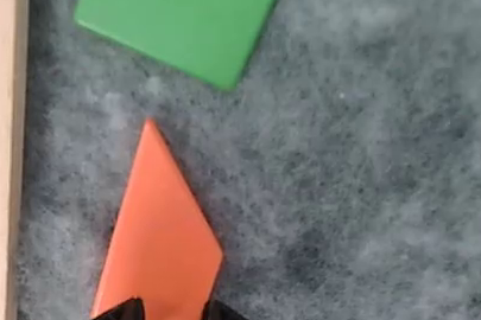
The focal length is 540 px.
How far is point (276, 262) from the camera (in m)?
0.13
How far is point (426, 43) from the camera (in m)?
0.12
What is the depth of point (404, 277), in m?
0.13
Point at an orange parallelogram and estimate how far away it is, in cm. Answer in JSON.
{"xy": [163, 245], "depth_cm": 12.6}
